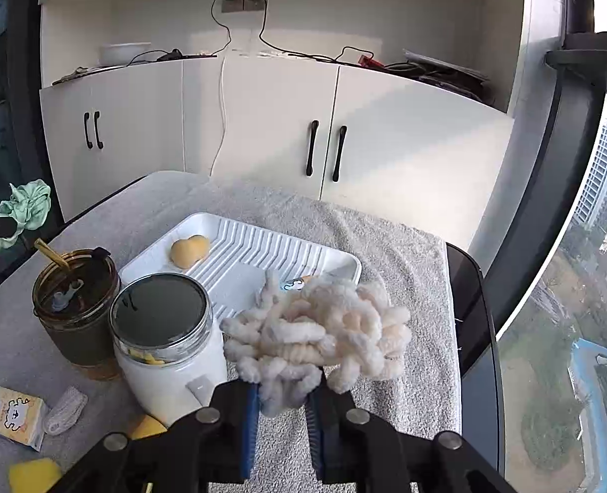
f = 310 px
Query: Measure the straight-line distance from point (x=393, y=121) to point (x=529, y=380). Report lengths in cm. Return JSON.
Result: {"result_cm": 123.0}
Query: Point (x=386, y=246) is it farther from camera than point (x=529, y=380)? Return JSON.
Result: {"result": false}
Query: how far away is point (x=527, y=259) from the camera in this shot
Report lengths in cm. Return JSON.
Result: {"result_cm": 55.2}
Query: Q: distance between point (x=111, y=285) and point (x=386, y=246), in cm? Return JSON.
Result: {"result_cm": 42.6}
Query: Report the depth value at point (x=111, y=285). Report lengths in cm. Return JSON.
Result: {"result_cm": 21.7}
Query: What's the depth of point (x=204, y=418) in this frame, in cm? Return JSON.
Result: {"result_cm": 7.0}
Query: Compute the norm of the vector from point (x=204, y=418) to point (x=527, y=259). Report lengths in cm. Return JSON.
Result: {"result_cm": 71.7}
Query: how much farther is point (x=393, y=121) compared to point (x=59, y=370)
Report lengths in cm. Return JSON.
Result: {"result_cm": 34.8}
